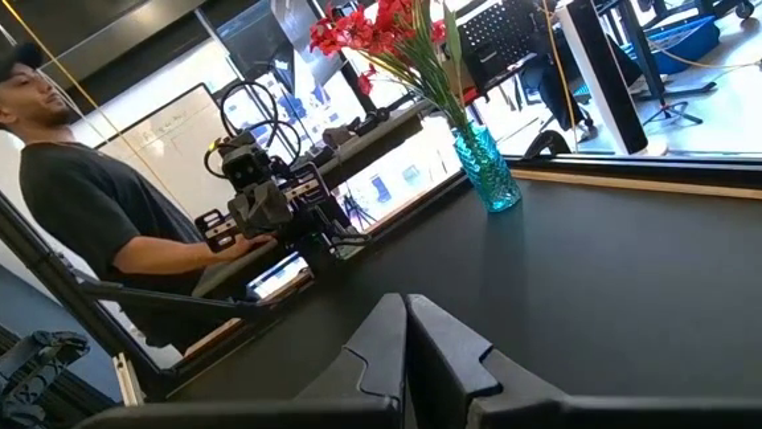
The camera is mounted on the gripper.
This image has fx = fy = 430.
Query: What's the z-distance of the blue vase from the camera, in mm?
Result: 600
Query: What would you say the width of the blue vase is, in mm?
Result: 54
Query: How long is the blue vase in reality, in mm?
Result: 124
